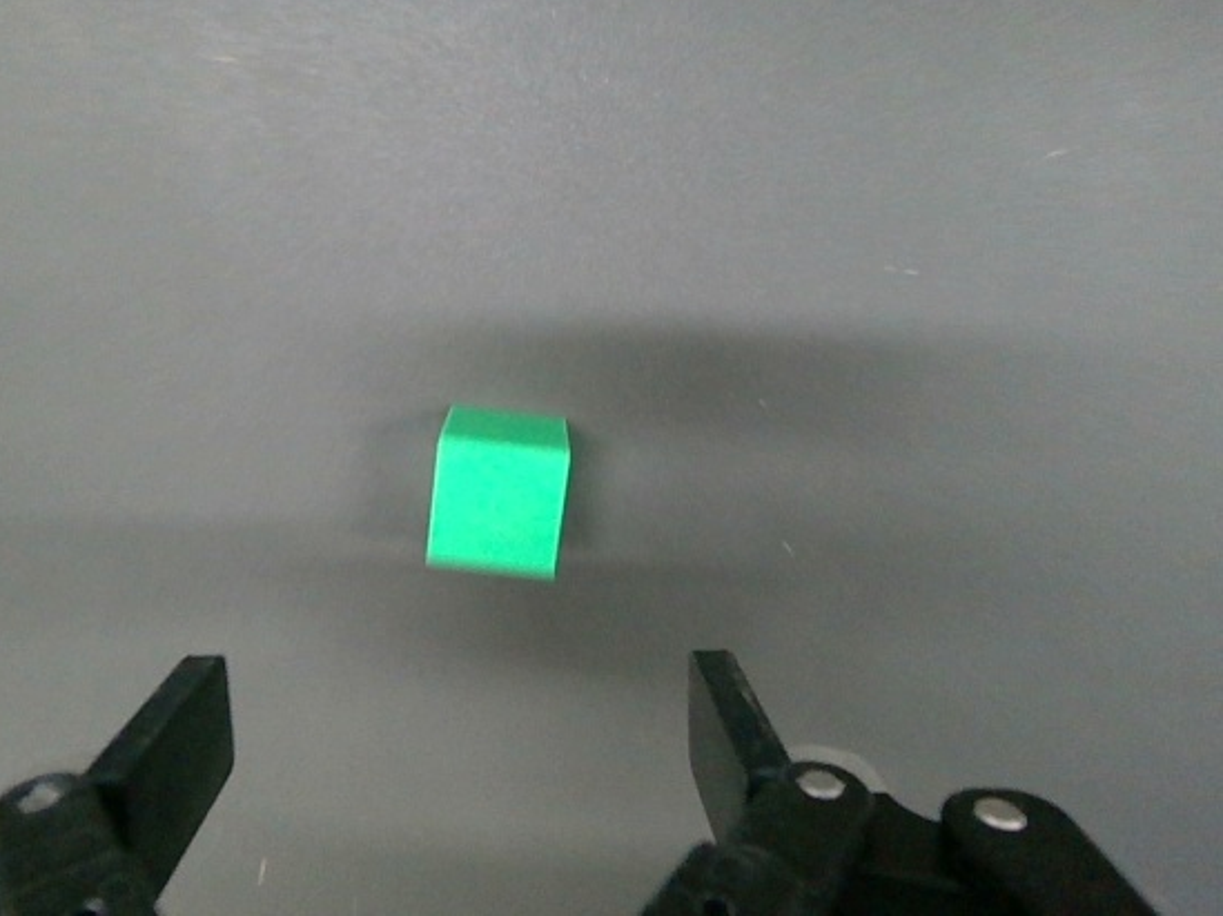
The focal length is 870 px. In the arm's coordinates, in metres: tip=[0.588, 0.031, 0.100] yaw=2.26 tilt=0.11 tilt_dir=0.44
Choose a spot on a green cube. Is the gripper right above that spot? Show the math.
Green cube: pixel (502, 460)
Going straight down, the gripper lands at: (492, 528)
Offset right in the picture ~ 0.005 m
Offset up in the picture ~ 0.033 m
Picture right, in the arm's axes = (cos(yaw), sin(yaw)) = (cos(2.26), sin(2.26)) = (-0.636, 0.772)
Picture up, in the arm's axes = (-sin(yaw), cos(yaw)) = (-0.772, -0.636)
Move = offset right * picture right + offset up * picture up = 0.005 * (-0.636, 0.772) + 0.033 * (-0.772, -0.636) = (-0.029, -0.017) m
New position = tip + move = (0.588, 0.031) + (-0.029, -0.017) = (0.559, 0.014) m
Distance to move = sqrt((-0.029)**2 + (-0.017)**2) = 0.034 m
Lined up (within 0.02 m)? 0.034 >= 0.02, so no
